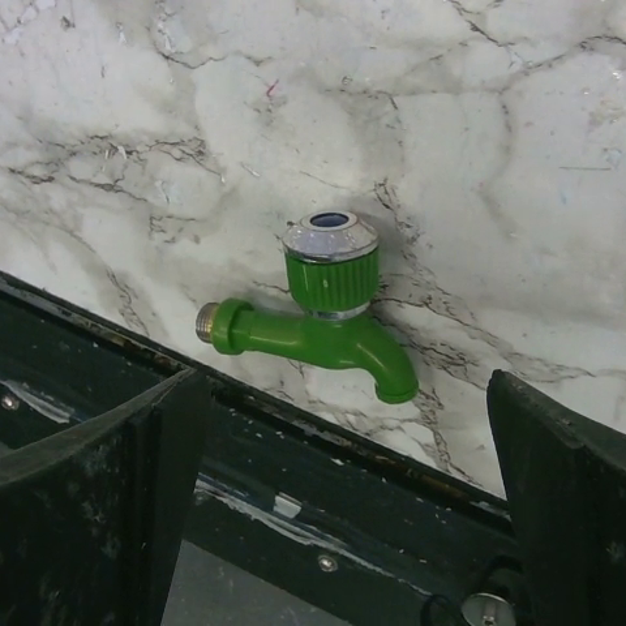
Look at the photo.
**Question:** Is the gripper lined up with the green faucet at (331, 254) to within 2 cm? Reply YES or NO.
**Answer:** YES

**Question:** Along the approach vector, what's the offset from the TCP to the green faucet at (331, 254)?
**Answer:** Looks like 5.7 cm.

